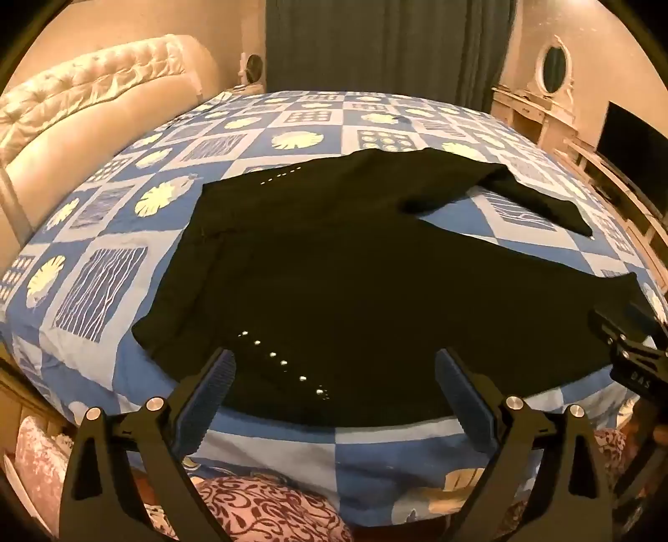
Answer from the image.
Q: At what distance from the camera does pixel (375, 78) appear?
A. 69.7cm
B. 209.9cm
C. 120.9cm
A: B
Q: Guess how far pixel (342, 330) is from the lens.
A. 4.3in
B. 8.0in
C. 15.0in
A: B
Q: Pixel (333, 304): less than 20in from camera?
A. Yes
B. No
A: A
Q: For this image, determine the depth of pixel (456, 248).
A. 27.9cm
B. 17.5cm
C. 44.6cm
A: A
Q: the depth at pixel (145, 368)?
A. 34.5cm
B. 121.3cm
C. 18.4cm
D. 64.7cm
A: C
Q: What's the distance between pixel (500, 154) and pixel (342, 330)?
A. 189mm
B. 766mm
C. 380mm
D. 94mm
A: B
